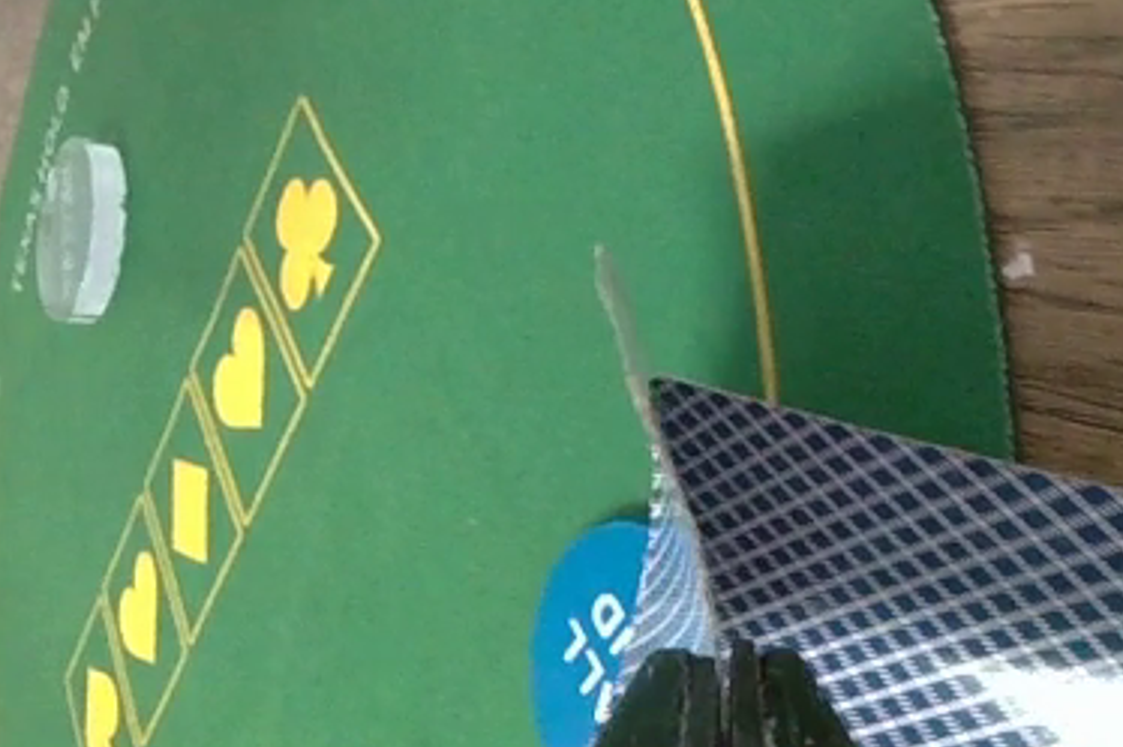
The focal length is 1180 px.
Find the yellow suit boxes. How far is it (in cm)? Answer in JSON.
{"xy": [196, 481], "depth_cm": 30.4}
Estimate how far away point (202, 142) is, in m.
0.320
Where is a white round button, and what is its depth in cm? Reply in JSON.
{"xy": [88, 226], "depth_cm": 35.9}
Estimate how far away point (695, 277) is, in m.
0.173
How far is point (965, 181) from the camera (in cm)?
14.0
